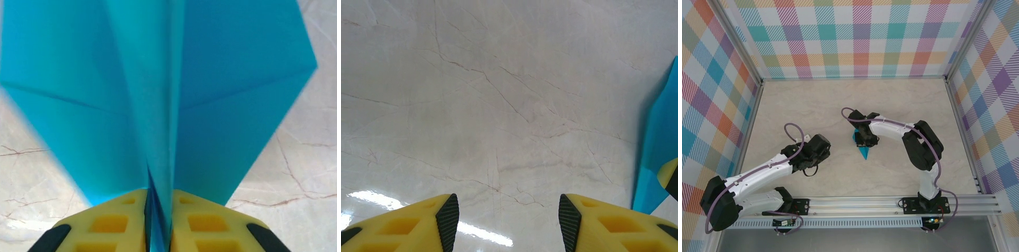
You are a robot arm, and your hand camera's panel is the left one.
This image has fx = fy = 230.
Alignment to the paper plane at pixel (x=156, y=80), two components please: lateral and vertical. (in centimeters)
Answer: 0.0 to the left and 4.5 up
What's the along-axis gap between the gripper tips and the paper plane at pixel (x=156, y=80) (centimeters)? Just the number.
Answer: 1.8
